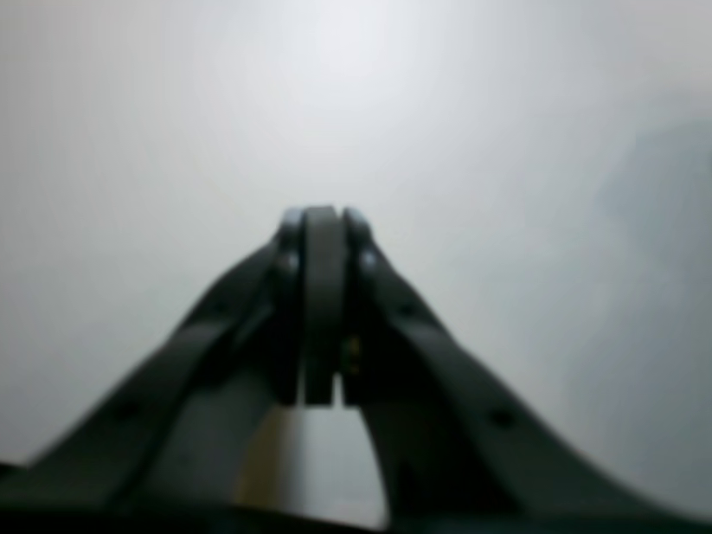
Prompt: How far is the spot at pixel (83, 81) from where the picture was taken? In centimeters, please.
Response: 13.2 cm

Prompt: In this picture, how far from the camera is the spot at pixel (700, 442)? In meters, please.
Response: 0.164 m

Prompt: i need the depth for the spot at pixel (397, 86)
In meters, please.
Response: 0.152 m

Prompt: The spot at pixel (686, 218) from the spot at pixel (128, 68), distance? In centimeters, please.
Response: 18.9 cm

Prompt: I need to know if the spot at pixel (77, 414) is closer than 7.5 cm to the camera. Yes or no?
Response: no

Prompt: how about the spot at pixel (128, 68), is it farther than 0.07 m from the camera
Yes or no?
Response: yes

